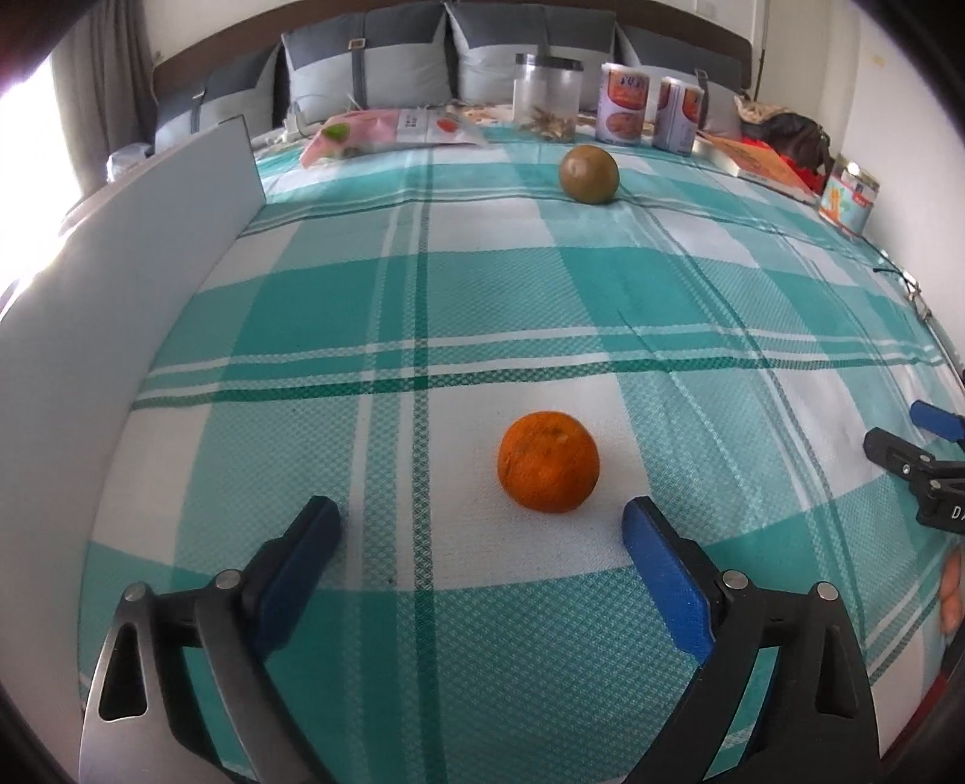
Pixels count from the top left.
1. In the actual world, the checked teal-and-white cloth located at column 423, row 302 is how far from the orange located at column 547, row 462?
about 11.1 cm
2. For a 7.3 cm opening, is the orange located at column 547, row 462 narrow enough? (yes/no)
yes
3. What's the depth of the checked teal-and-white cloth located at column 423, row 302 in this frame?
about 17.8 cm
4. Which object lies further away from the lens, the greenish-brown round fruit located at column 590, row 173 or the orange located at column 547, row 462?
the greenish-brown round fruit
